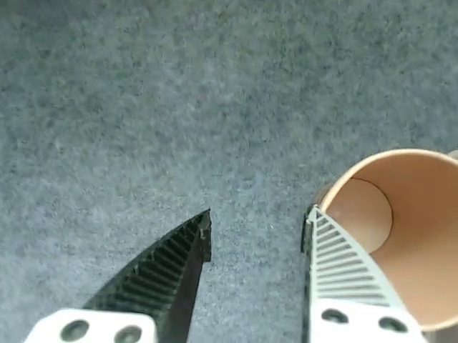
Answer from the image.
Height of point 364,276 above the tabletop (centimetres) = 12.7
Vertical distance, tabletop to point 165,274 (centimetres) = 12.6
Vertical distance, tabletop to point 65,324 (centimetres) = 15.3
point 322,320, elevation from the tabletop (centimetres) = 14.5
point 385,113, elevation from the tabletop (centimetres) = 0.0
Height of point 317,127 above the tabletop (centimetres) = 0.0
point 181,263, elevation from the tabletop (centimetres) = 11.9
